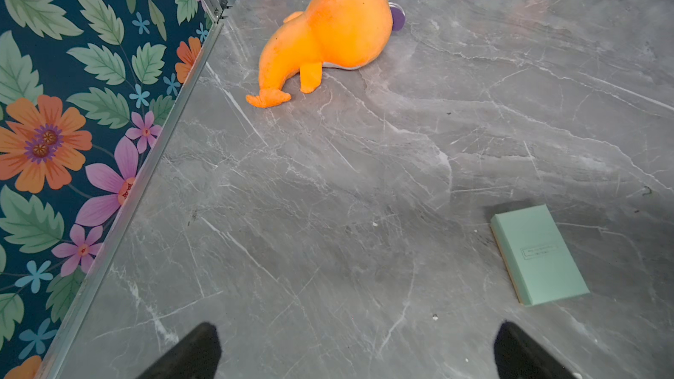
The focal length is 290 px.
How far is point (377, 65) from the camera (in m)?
0.427
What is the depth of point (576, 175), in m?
0.323
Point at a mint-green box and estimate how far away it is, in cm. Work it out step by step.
Pixel: (546, 276)
Edge pixels: (507, 267), (565, 244)
Apparent size = √((565 − 507)² + (267 − 244)²) = 62 px
Physical size ≈ 5.6 cm
Distance from the camera = focal length × physical size ÷ apparent size = 290 × 5.6 ÷ 62 = 26.2 cm
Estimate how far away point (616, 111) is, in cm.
35.5
